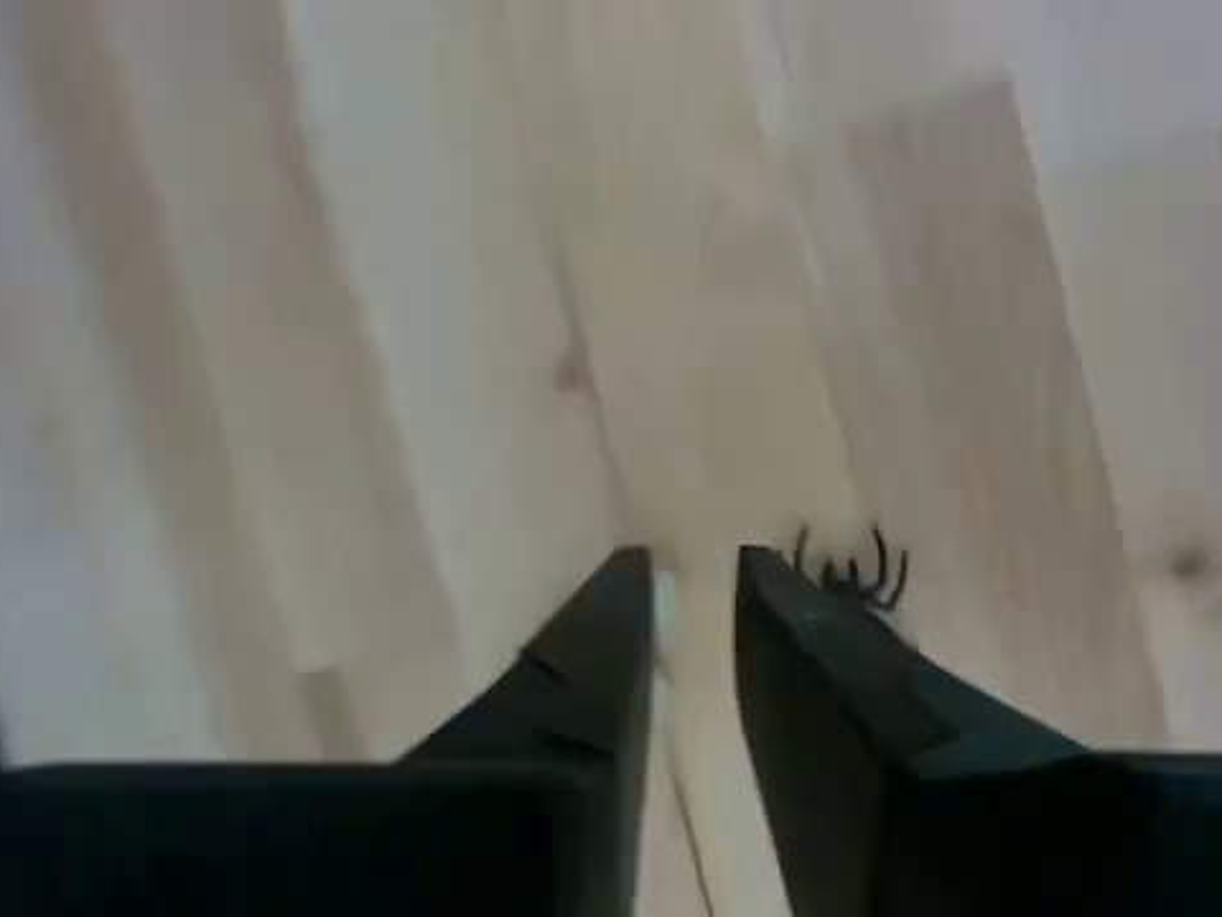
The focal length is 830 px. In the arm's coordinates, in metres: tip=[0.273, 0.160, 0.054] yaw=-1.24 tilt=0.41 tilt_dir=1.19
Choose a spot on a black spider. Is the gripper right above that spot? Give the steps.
Black spider: at (869, 589)
Going straight down, the gripper lands at: (772, 522)
Offset right in the picture ≈ 0.018 m
Offset up in the picture ≈ -0.012 m
Picture right, in the arm's axes = (cos(yaw), sin(yaw)) = (cos(-1.24), sin(-1.24)) = (0.325, -0.946)
Picture up, in the arm's axes = (-sin(yaw), cos(yaw)) = (0.946, 0.325)
Move = offset right × picture right + offset up × picture up = 0.018 × (0.325, -0.946) + (-0.012) × (0.946, 0.325) = (-0.006, -0.021) m
Goal = tip + move = (0.273, 0.160) + (-0.006, -0.021) = (0.267, 0.139) m
Distance to move = √((-0.006)² + (-0.021)²) = 0.022 m
Lined up (within 0.02 m)? 0.022 ≥ 0.02, so no
